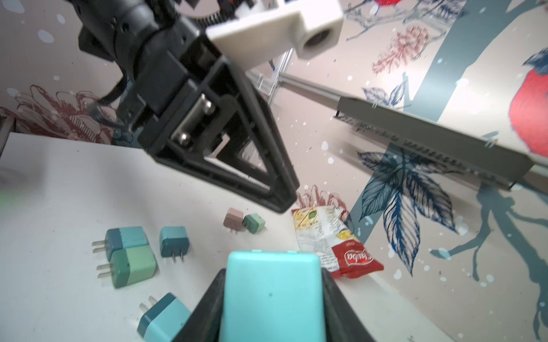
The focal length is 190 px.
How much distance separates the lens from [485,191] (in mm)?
480

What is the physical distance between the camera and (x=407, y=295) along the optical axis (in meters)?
0.553

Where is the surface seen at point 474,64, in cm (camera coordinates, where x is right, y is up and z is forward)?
(53.6, 25.7, 51.0)

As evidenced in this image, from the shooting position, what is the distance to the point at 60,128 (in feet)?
1.709

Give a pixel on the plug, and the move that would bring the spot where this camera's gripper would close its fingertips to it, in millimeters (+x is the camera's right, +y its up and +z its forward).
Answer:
(273, 295), offset (1, 3, -19)

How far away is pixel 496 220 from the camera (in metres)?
0.462

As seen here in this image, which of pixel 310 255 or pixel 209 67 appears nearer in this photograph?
pixel 310 255

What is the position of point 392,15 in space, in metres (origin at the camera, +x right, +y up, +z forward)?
(0.399, 0.479, 0.643)

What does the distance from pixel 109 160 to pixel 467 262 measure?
937 millimetres

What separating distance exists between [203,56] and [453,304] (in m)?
0.746

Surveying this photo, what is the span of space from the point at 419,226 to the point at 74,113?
3.333 feet

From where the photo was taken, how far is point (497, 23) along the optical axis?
490 millimetres

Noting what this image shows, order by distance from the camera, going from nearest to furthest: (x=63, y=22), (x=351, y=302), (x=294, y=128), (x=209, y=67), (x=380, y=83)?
(x=209, y=67), (x=351, y=302), (x=63, y=22), (x=380, y=83), (x=294, y=128)

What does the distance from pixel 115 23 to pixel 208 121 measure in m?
0.099

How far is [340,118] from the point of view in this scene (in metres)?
0.602

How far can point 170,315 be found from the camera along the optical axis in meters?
0.227

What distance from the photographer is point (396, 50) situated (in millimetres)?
628

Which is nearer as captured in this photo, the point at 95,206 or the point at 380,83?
the point at 95,206
